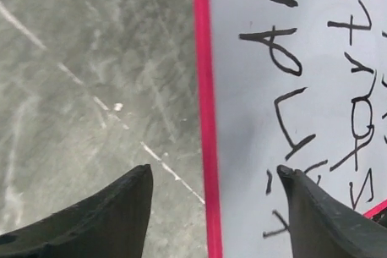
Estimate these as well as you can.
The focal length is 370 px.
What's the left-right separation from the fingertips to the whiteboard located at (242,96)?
Around 9 millimetres to the right.
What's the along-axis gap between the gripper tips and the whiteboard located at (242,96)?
48 millimetres or so.
